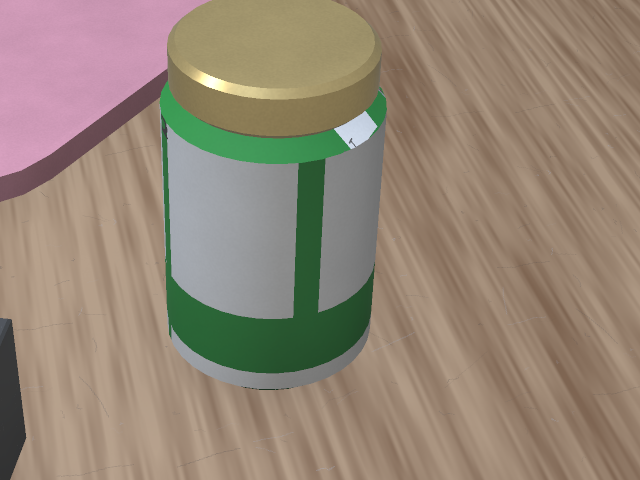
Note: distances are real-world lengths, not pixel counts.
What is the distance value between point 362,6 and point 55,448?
28.9 cm

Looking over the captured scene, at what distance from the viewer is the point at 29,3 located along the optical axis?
0.604m

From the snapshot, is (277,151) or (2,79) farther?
(2,79)

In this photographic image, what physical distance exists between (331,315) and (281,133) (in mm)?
65

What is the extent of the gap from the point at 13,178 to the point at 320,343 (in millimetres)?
145

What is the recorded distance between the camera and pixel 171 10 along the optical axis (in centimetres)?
60.4

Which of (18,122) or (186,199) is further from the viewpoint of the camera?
(18,122)

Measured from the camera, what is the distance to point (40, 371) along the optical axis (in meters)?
0.425

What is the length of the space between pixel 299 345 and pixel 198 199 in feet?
0.180

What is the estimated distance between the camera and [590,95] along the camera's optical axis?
0.567m

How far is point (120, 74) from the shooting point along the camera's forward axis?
56.0 cm

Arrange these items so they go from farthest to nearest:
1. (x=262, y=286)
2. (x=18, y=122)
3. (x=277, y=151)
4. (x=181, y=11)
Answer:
(x=181, y=11), (x=18, y=122), (x=262, y=286), (x=277, y=151)

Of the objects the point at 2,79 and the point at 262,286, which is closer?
the point at 262,286

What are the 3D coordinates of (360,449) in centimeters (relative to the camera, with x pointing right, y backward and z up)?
(1.2, -40.4, -6.0)

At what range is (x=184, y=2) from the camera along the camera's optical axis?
0.610 m

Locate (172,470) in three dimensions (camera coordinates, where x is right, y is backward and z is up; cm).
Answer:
(-4.1, -39.4, -6.4)

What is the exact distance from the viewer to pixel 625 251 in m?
0.484

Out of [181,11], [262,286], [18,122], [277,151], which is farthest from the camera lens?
[181,11]

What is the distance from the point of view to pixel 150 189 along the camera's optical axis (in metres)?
0.503

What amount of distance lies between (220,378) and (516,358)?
0.093 metres

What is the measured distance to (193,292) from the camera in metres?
0.402

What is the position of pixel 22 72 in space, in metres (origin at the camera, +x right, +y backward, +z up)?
(-0.118, -0.558, 0.066)

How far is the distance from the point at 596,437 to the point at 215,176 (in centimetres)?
13.7
